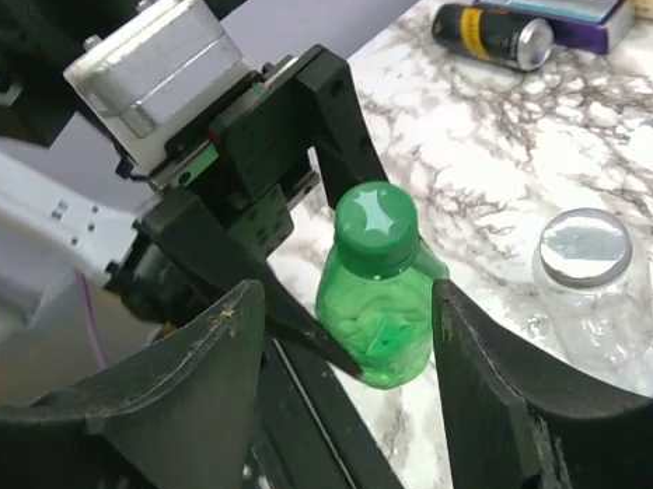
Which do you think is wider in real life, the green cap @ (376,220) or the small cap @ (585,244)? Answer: The small cap
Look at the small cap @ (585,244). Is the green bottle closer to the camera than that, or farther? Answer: Closer
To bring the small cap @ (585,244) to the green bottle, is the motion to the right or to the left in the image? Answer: Left
